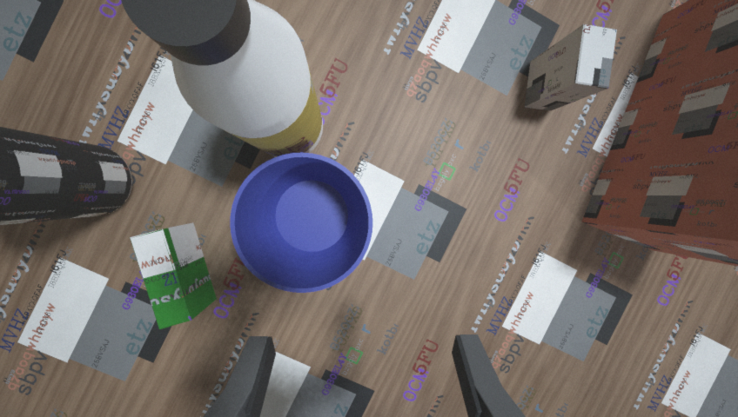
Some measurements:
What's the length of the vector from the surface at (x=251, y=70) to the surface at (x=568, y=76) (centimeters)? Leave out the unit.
21
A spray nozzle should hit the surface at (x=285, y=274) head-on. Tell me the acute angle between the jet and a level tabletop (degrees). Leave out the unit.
5
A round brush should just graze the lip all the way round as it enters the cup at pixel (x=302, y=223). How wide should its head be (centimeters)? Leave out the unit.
8
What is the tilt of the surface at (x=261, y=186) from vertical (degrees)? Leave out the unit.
8
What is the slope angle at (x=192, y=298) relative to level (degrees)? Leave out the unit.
90
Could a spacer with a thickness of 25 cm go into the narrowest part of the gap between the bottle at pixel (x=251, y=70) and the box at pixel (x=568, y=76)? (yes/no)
No.
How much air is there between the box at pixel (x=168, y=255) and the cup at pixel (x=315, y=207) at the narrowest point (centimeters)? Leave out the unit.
5
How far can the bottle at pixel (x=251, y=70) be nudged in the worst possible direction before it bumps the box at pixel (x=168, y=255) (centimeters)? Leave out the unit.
8
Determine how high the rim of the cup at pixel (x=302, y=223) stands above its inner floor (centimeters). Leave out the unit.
6
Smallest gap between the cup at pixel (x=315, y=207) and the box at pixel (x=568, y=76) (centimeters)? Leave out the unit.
16
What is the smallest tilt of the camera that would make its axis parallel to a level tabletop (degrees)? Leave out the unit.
84
